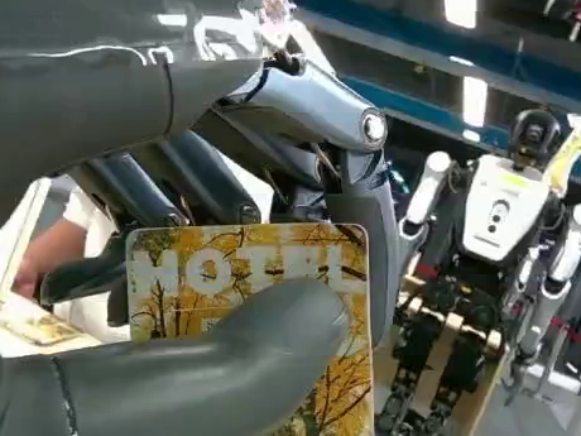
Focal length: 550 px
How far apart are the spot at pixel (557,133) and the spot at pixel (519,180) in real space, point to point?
~0.9 feet
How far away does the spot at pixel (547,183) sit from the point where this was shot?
~6.2 feet
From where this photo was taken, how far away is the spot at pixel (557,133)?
~6.6 feet
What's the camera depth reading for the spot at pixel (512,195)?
~6.3 feet
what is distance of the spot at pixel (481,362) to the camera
~6.7 feet
